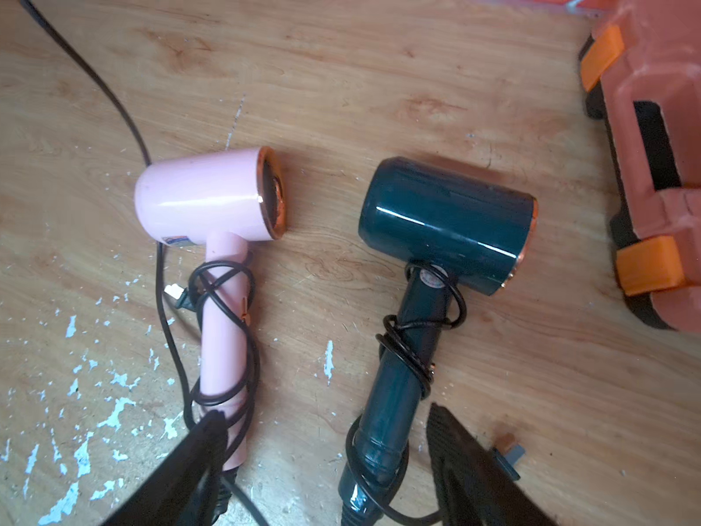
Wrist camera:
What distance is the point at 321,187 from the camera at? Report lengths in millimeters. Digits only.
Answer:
279
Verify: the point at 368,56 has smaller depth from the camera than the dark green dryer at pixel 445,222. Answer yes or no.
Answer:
No
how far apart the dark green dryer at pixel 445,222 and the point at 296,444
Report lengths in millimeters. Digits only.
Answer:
191
